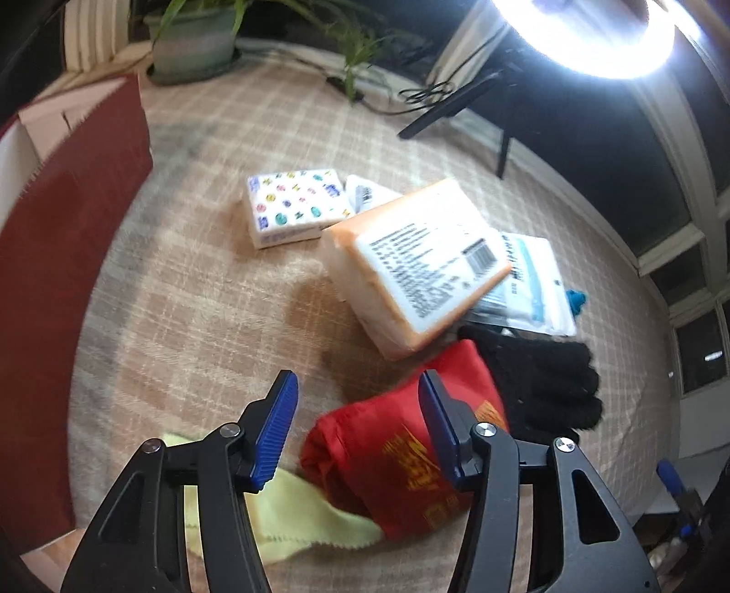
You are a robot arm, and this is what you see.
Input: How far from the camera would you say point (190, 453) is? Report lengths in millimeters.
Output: 67 millimeters from the camera.
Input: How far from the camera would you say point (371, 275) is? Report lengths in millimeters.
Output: 150 millimeters from the camera.
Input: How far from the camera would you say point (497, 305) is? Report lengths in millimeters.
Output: 232 millimeters from the camera.
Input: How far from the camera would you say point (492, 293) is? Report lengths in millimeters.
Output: 233 millimeters from the camera.
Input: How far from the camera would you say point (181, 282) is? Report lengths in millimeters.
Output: 166 millimeters from the camera.
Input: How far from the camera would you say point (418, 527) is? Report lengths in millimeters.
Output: 124 millimeters from the camera.
